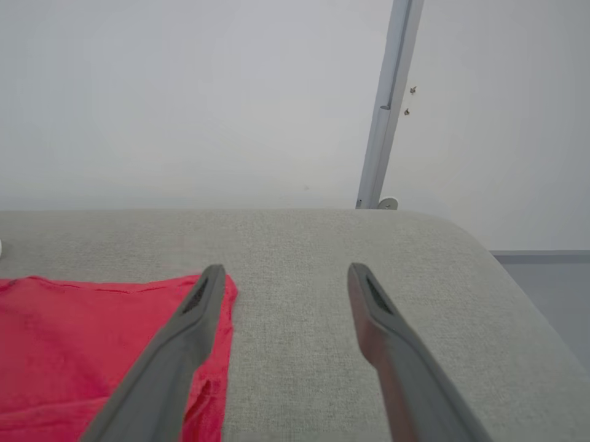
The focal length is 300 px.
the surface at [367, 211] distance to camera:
446 mm
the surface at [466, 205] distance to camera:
696 mm
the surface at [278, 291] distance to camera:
290 mm
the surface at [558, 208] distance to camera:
730 mm
